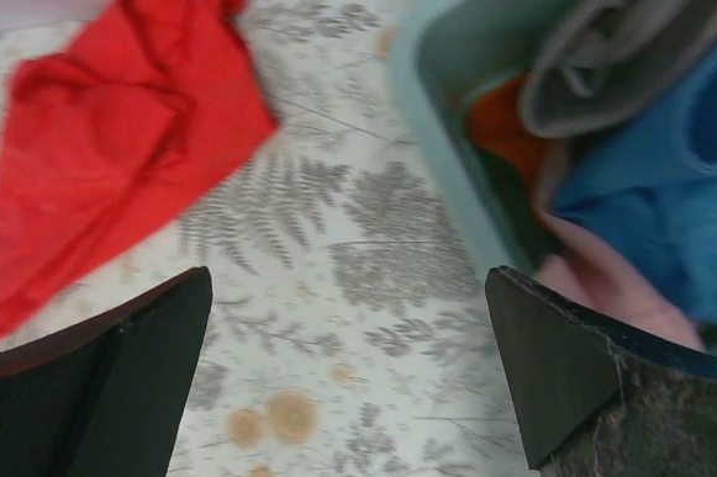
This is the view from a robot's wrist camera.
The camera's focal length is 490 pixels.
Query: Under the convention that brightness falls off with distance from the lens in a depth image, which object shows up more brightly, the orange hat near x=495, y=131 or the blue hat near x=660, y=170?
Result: The blue hat.
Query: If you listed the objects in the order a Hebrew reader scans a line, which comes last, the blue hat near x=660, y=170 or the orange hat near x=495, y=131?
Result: The orange hat.
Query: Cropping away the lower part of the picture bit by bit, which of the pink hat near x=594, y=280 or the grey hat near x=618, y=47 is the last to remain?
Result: The grey hat.
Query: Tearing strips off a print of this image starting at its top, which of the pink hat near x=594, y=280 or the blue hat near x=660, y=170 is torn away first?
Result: The blue hat.
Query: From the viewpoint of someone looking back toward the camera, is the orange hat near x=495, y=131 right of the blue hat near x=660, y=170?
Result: Yes.
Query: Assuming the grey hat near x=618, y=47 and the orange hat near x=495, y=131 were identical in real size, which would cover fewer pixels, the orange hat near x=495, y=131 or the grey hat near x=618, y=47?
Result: The orange hat.
